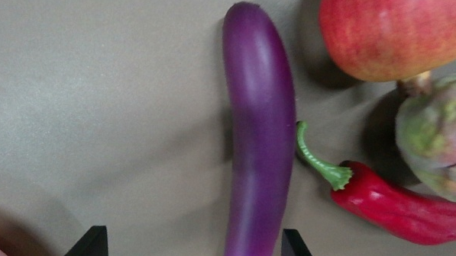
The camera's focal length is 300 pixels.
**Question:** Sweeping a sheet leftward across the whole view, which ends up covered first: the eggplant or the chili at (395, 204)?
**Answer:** the chili

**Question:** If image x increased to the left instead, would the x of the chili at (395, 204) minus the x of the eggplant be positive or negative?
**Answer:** negative

